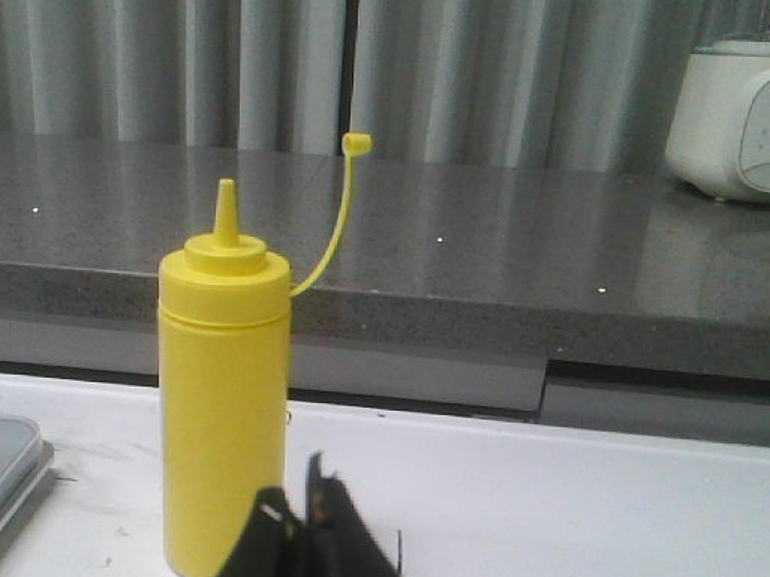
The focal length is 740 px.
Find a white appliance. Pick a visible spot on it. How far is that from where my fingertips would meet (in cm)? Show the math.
Where the fingertips would meet: pixel (308, 541), depth ≈ 11.7 cm
White appliance: pixel (724, 99), depth ≈ 83.4 cm
Forward = object depth - fingertip depth = 83.4 - 11.7 = 71.7 cm
Right of the fingertips ≈ 48.5 cm
Down from the fingertips ≈ -30.1 cm
Straight-line distance = √(forward² + right² + down²) = √(71.7² + 48.5² + (-30.1)²) = 91.6 cm
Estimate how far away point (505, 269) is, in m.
0.604
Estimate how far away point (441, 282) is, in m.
0.561
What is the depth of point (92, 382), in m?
0.591
